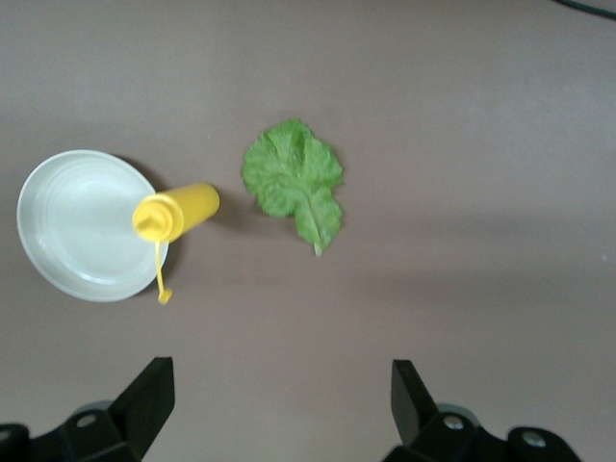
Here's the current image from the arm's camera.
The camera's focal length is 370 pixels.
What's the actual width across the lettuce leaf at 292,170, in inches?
5.7
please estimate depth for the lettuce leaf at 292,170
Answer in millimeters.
468
